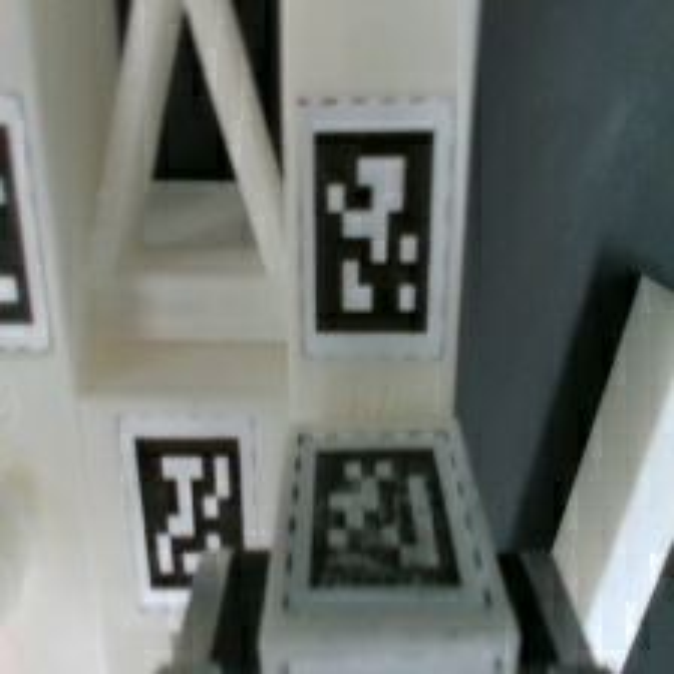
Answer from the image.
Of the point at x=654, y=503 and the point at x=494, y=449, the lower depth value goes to the point at x=654, y=503.
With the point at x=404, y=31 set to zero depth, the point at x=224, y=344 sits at 2.7 cm.
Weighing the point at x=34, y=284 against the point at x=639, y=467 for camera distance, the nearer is the point at x=34, y=284.
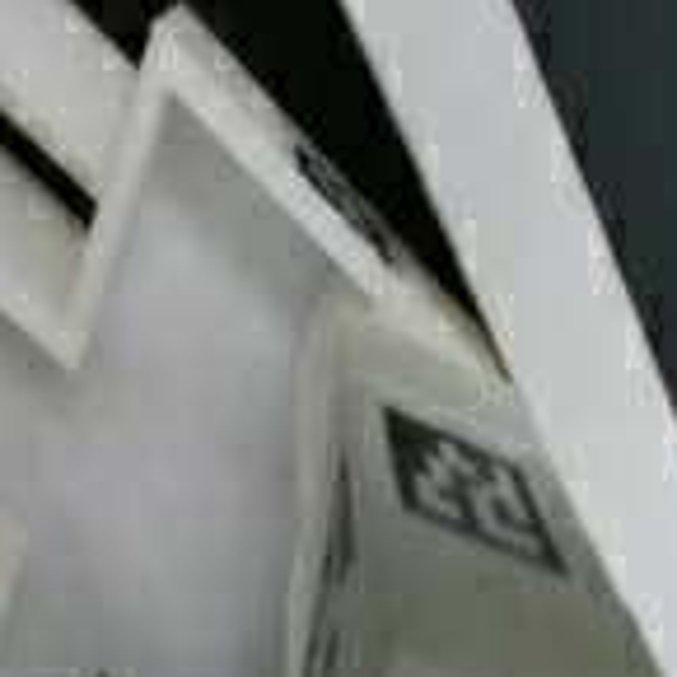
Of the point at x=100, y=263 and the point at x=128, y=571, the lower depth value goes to the point at x=100, y=263.
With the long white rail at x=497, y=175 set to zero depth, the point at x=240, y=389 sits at 3.2 cm.
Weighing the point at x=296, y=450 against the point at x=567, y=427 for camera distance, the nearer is the point at x=567, y=427.
